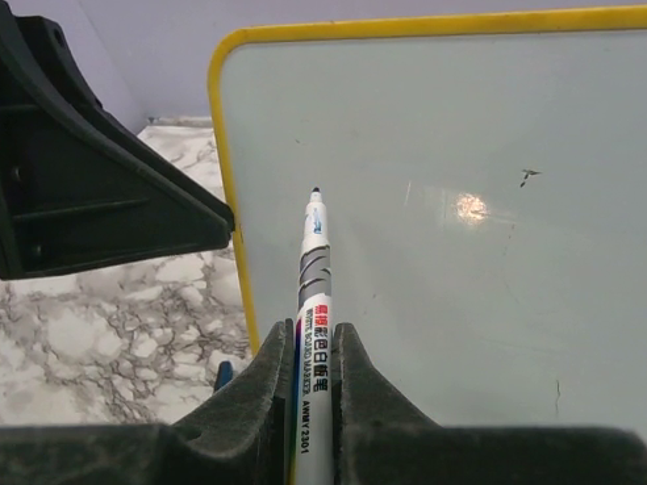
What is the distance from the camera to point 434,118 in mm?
177

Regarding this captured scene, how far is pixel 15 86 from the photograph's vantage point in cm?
18.8

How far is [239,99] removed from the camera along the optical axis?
0.719ft

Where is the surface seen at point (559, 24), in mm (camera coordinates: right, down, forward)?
(67, -62, 147)

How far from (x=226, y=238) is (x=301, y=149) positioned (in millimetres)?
49

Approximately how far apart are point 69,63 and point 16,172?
0.062 m

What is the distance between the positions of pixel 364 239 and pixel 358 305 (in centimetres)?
3.3

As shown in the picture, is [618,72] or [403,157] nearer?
[618,72]

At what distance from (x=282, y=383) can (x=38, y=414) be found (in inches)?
17.84

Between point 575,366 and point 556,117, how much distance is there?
9.1 cm

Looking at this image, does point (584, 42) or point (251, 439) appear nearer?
point (251, 439)

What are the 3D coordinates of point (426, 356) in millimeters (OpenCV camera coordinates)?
(45, 49, 219)

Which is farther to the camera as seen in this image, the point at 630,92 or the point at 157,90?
the point at 157,90

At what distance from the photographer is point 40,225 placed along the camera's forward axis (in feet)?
0.666

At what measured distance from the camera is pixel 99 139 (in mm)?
196

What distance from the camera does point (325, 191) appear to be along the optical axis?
0.701ft

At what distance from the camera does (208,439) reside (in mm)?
71

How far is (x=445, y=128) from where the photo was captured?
0.578 feet

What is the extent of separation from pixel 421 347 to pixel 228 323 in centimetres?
28.9

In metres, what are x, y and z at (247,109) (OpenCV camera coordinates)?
(-0.031, -0.055, 0.219)

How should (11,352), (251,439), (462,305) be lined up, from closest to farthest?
1. (251,439)
2. (462,305)
3. (11,352)

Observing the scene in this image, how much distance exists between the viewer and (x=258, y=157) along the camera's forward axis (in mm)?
226

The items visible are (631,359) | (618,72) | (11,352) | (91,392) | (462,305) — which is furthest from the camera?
(11,352)
